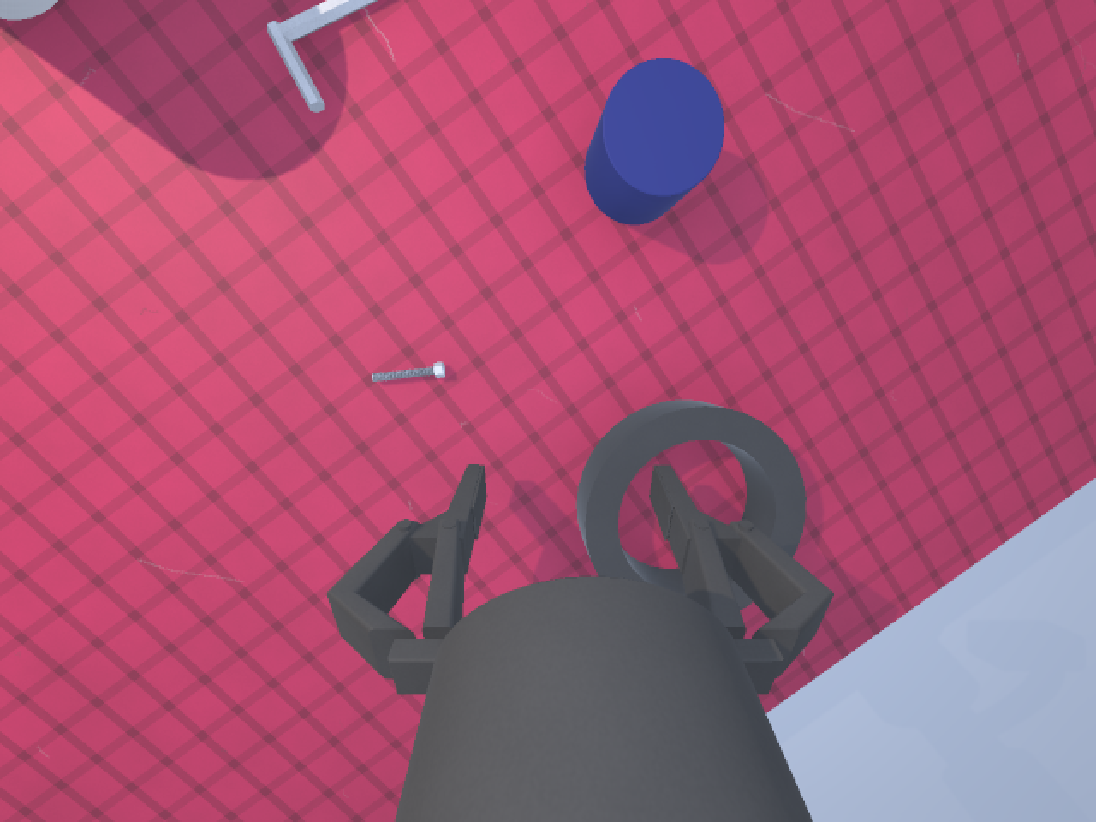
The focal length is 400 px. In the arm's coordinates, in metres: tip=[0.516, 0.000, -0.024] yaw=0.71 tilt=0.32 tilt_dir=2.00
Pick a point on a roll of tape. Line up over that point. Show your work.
Roll of tape: at (661, 430)
Spot straight below the gripper: (561, 465)
Gap right in the image ~ 0.042 m
Gap up in the image ~ 0.022 m
Image right, in the arm's axes = (cos(yaw), sin(yaw)) = (cos(0.71), sin(0.71)) = (0.758, 0.652)
Image up, in the arm's axes = (-sin(yaw), cos(yaw)) = (-0.652, 0.758)
Move = gap right * image right + gap up * image up = 0.042 * (0.758, 0.652) + 0.022 * (-0.652, 0.758) = (0.017, 0.044) m
Goal = tip + move = (0.516, 0.000) + (0.017, 0.044) = (0.533, 0.044) m
Distance to move = sqrt(0.017**2 + 0.044**2) = 0.047 m
Lined up to begin with (within 0.02 m)? 0.047 >= 0.02, so no
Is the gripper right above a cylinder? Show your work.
Cylinder: at (653, 141)
Spot straight below the gripper: (561, 465)
Gap right in the image ~ 0.029 m
Gap up in the image ~ 0.133 m
Image right, in the arm's axes = (cos(yaw), sin(yaw)) = (cos(0.71), sin(0.71)) = (0.758, 0.652)
Image up, in the arm's axes = (-sin(yaw), cos(yaw)) = (-0.652, 0.758)
Move = gap right * image right + gap up * image up = 0.029 * (0.758, 0.652) + 0.133 * (-0.652, 0.758) = (-0.065, 0.120) m
Goal = tip + move = (0.516, 0.000) + (-0.065, 0.120) = (0.451, 0.120) m
Distance to move = sqrt((-0.065)**2 + 0.120**2) = 0.136 m
Lined up (within 0.02 m)? 0.136 >= 0.02, so no
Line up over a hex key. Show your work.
Hex key: at (303, 28)
Spot straight below the gripper: (561, 465)
Gap right in the image ~ -0.105 m
Gap up in the image ~ 0.184 m
Image right, in the arm's axes = (cos(yaw), sin(yaw)) = (cos(0.71), sin(0.71)) = (0.758, 0.652)
Image up, in the arm's axes = (-sin(yaw), cos(yaw)) = (-0.652, 0.758)
Move = gap right * image right + gap up * image up = -0.105 * (0.758, 0.652) + 0.184 * (-0.652, 0.758) = (-0.200, 0.071) m
Goal = tip + move = (0.516, 0.000) + (-0.200, 0.071) = (0.316, 0.071) m
Distance to move = sqrt((-0.200)**2 + 0.071**2) = 0.212 m
Lined up to begin with (within 0.02 m)? 0.212 >= 0.02, so no
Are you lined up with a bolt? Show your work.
Bolt: at (410, 374)
Spot straight below the gripper: (561, 465)
Gap right in the image ~ -0.070 m
Gap up in the image ~ 0.046 m
Image right, in the arm's axes = (cos(yaw), sin(yaw)) = (cos(0.71), sin(0.71)) = (0.758, 0.652)
Image up, in the arm's axes = (-sin(yaw), cos(yaw)) = (-0.652, 0.758)
Move = gap right * image right + gap up * image up = -0.070 * (0.758, 0.652) + 0.046 * (-0.652, 0.758) = (-0.083, -0.011) m
Goal = tip + move = (0.516, 0.000) + (-0.083, -0.011) = (0.433, -0.011) m
Distance to move = sqrt((-0.083)**2 + (-0.011)**2) = 0.084 m
Lined up (within 0.02 m)? 0.084 >= 0.02, so no
